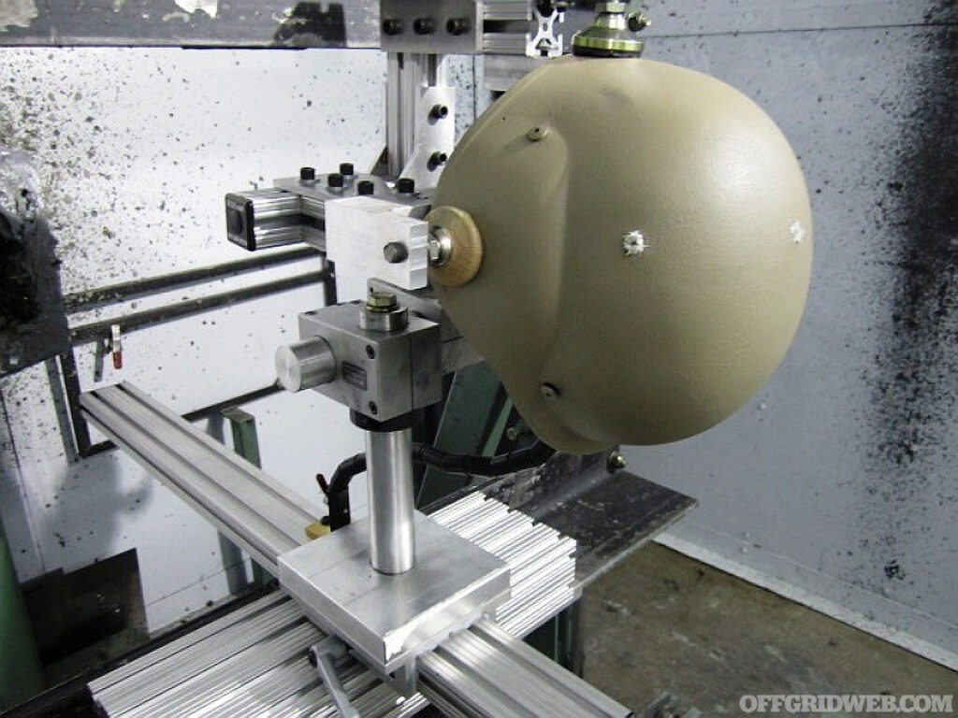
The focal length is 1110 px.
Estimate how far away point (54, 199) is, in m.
1.282
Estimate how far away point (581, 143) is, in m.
0.654
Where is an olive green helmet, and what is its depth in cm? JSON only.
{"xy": [626, 250], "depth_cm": 64.3}
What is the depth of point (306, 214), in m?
0.775
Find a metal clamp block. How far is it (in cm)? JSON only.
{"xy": [377, 361], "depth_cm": 73.6}
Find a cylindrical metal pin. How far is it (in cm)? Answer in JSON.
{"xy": [391, 500], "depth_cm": 80.8}
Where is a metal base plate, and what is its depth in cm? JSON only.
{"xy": [399, 596], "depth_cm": 79.8}
